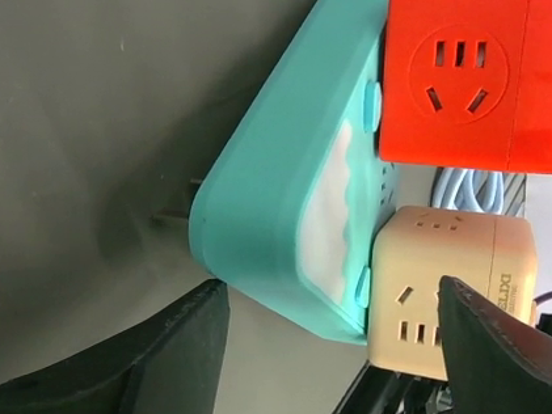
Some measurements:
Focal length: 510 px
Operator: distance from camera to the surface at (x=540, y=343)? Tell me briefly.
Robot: 8.8 cm, roughly.
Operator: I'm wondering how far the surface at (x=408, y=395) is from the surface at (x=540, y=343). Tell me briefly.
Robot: Estimated: 27.7 cm.
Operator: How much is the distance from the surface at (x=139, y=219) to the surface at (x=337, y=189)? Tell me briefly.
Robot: Straight line: 5.7 cm.
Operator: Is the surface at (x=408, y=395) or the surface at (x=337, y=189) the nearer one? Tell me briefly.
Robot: The surface at (x=337, y=189) is the nearer one.
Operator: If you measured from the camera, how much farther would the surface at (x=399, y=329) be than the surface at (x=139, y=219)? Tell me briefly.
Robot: 4.0 cm more distance.
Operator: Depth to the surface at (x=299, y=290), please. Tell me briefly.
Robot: Roughly 13.8 cm.
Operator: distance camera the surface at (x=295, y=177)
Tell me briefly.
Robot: It's roughly 13.5 cm from the lens.
